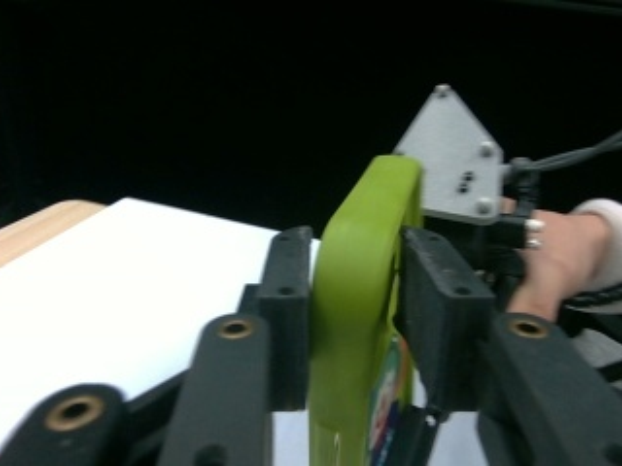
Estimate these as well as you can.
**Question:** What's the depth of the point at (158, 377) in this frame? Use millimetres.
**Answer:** 325mm

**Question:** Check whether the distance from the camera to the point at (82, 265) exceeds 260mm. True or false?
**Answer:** true

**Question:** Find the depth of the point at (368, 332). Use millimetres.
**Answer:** 94mm

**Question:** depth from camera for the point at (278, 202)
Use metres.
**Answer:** 1.182m

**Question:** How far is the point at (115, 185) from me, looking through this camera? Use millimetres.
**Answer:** 1296mm

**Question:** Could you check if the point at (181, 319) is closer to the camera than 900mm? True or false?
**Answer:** true

